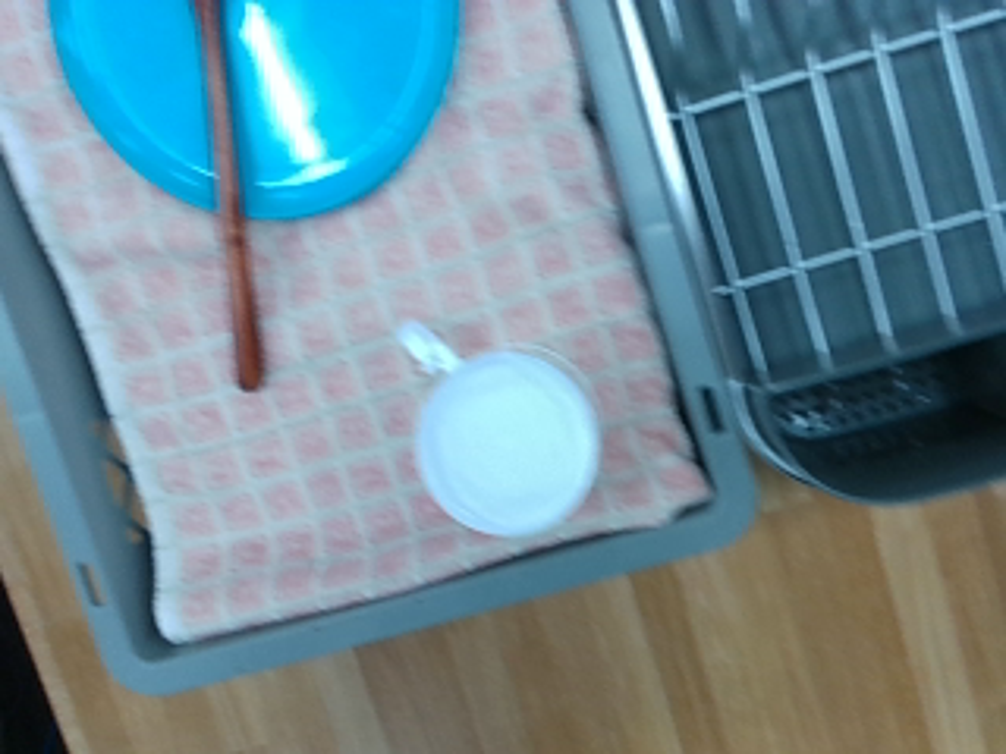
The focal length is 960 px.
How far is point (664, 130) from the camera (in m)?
0.383
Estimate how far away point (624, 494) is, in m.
0.414
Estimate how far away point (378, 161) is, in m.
0.411
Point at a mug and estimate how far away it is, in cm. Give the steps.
Location: (507, 441)
Edges: (494, 353), (522, 536)
Span in pixels = sqrt((522 - 494)^2 + (536 - 353)^2) = 185 px
True span: about 6.8 cm
Depth = focal length * true span / span in pixels = 960 * 6.8 / 185 = 35.3 cm
